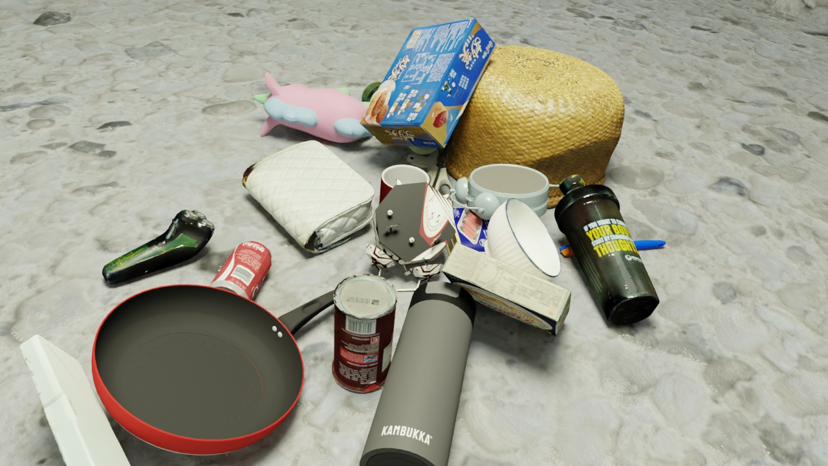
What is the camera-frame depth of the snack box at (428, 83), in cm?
97.9
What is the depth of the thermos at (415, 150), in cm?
112.6
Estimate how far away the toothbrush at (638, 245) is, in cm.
92.5
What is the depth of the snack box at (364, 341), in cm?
66.6
